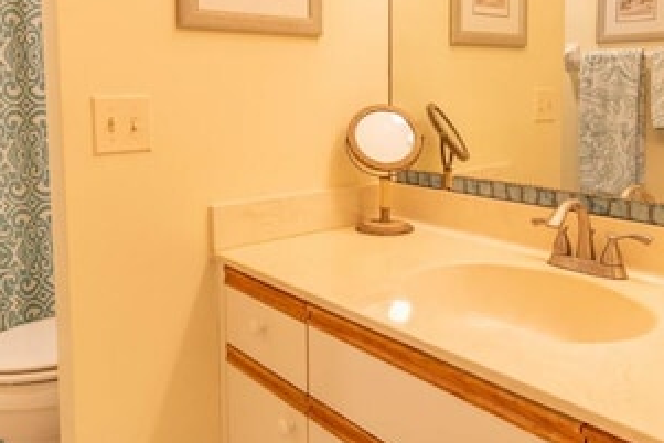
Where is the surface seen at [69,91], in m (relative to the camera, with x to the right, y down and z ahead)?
(-0.50, -0.25, 1.19)

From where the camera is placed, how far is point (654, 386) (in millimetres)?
762

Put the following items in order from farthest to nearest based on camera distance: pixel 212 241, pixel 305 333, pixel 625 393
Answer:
pixel 212 241 → pixel 305 333 → pixel 625 393

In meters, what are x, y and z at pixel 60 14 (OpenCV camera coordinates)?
(-0.51, -0.39, 1.15)

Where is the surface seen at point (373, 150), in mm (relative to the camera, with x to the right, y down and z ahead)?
(108, -184, 1565)

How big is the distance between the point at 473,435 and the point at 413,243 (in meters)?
0.66

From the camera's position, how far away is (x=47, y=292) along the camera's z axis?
2.18 metres

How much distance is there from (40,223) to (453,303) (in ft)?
4.87

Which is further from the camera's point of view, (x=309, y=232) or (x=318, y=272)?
(x=309, y=232)

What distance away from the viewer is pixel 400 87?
1667 millimetres

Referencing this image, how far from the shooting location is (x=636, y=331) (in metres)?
1.07

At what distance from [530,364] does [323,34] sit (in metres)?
1.00

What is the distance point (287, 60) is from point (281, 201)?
13.5 inches

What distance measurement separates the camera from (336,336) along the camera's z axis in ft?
3.62

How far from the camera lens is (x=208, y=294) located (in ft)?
4.79

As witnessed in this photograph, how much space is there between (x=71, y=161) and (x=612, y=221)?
42.3 inches

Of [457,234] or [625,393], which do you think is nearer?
[625,393]

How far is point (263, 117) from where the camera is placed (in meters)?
1.46

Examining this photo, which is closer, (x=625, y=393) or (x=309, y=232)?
(x=625, y=393)

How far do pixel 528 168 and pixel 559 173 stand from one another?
0.08 metres

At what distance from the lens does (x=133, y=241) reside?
52.1 inches

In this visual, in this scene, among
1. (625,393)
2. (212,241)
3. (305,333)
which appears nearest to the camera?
(625,393)

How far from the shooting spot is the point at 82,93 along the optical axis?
1.21m
